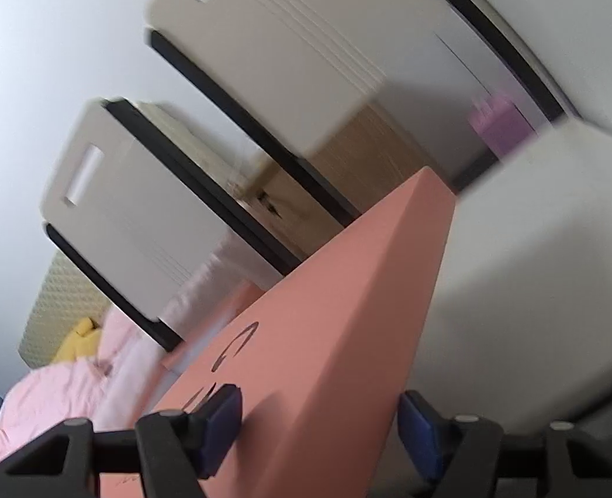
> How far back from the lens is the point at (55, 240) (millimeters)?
759 mm
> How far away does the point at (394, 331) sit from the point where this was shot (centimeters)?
15.3 cm
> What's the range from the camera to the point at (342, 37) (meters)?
0.491 m
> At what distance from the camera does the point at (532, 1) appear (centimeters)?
29.9 cm
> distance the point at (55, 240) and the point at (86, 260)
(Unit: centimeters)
8.3 cm
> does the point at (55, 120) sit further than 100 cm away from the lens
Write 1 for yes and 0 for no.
1
